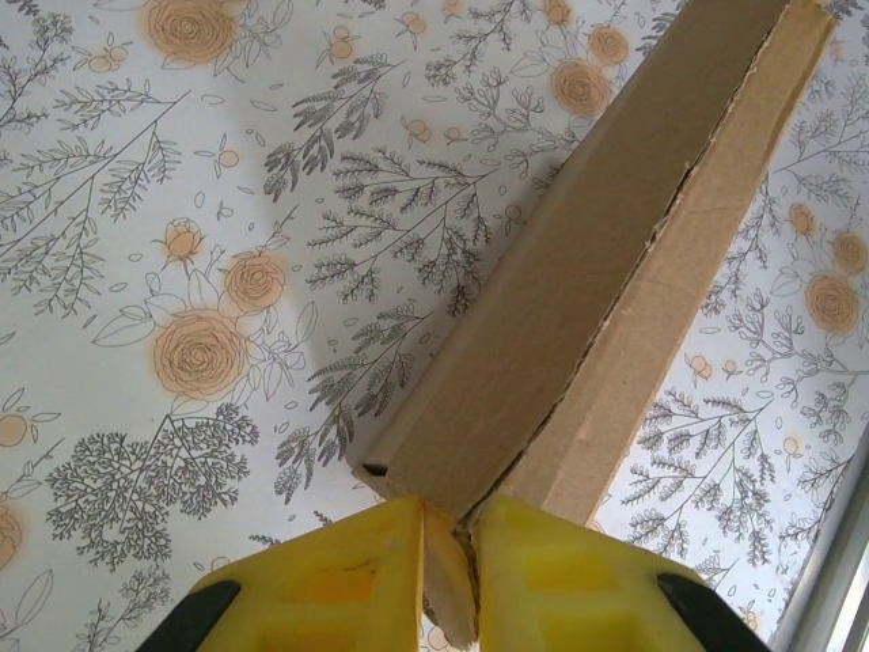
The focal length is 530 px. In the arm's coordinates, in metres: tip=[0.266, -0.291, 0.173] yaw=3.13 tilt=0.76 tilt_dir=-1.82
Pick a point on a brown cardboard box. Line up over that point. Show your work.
Brown cardboard box: at (530, 404)
Spot straight below the gripper: (374, 495)
Gap right in the picture ~ 0.013 m
Gap up in the picture ~ 0.019 m
Picture right, in the arm's axes = (cos(yaw), sin(yaw)) = (cos(3.13), sin(3.13)) = (-1.000, 0.012)
Picture up, in the arm's axes = (-sin(yaw), cos(yaw)) = (-0.012, -1.000)
Move = gap right * picture right + gap up * picture up = 0.013 * (-1.000, 0.012) + 0.019 * (-0.012, -1.000) = (-0.013, -0.019) m
New position = tip + move = (0.266, -0.291) + (-0.013, -0.019) = (0.253, -0.310) m
Distance to move = sqrt((-0.013)**2 + (-0.019)**2) = 0.023 m
Already lined up (within 0.02 m)? 0.023 >= 0.02, so no
